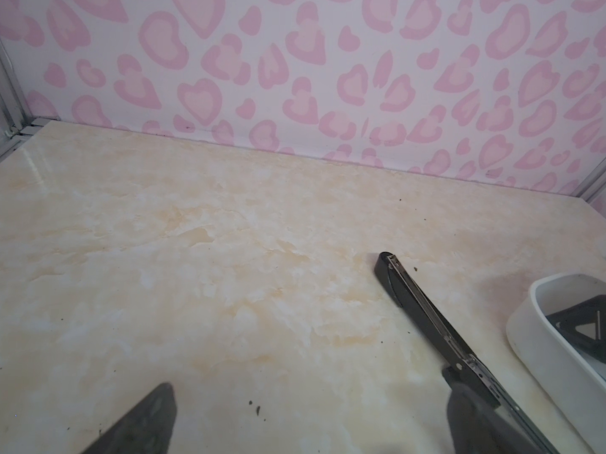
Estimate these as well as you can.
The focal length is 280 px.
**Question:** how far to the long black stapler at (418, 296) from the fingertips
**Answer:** 268 millimetres.

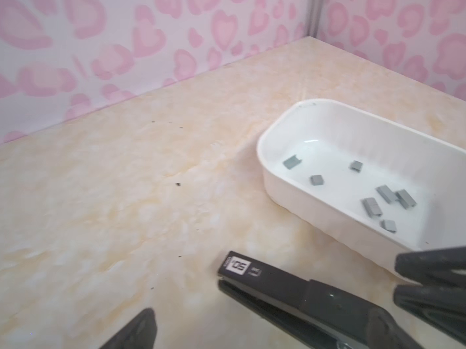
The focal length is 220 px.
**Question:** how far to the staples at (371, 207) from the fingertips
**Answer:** 231 millimetres.

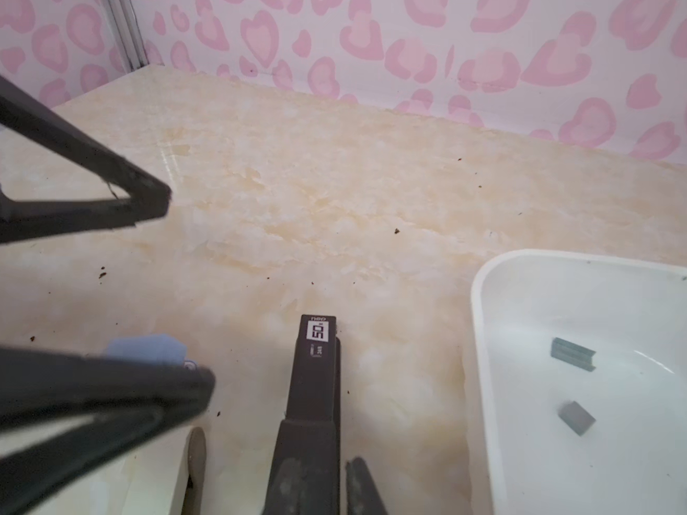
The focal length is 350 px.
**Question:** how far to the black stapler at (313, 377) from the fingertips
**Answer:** 93 millimetres.

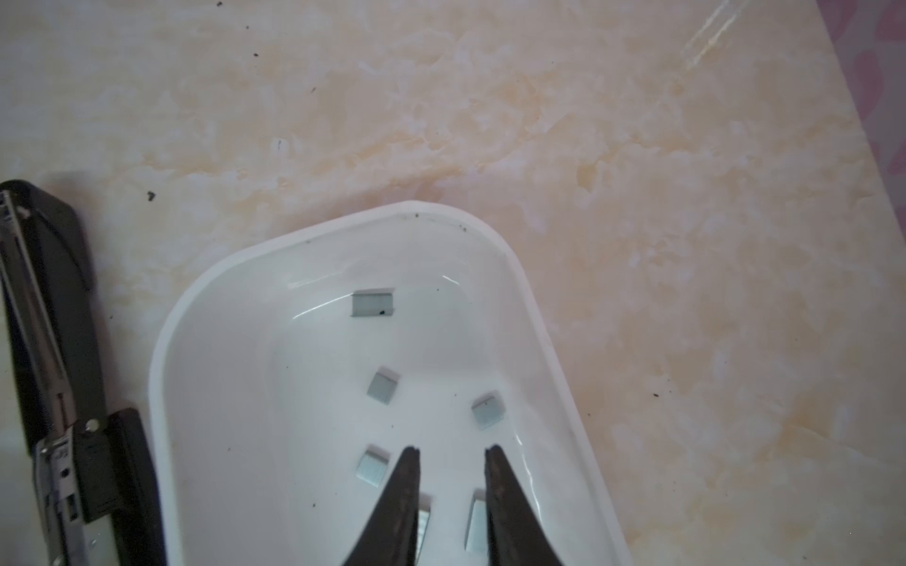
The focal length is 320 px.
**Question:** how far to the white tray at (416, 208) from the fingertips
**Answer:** 101 millimetres.

